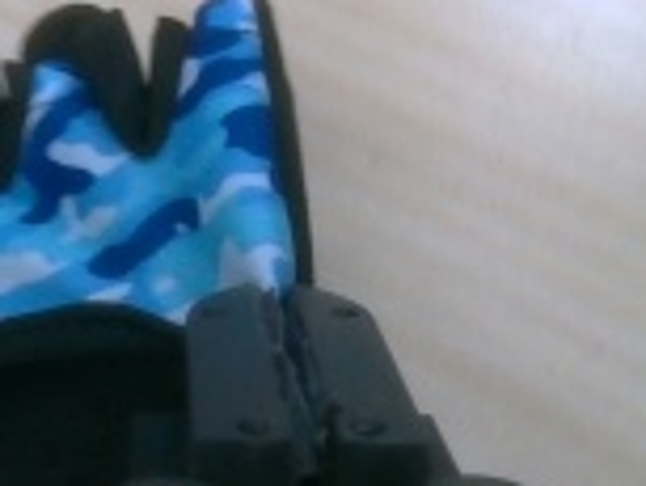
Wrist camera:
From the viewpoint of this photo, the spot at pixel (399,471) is 77 millimeters away.
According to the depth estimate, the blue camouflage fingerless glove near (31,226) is 147 millimeters from the camera.
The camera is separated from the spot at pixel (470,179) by 164 millimeters.
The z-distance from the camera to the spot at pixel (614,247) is 158 millimeters.
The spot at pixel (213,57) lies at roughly 150 millimeters from the camera.
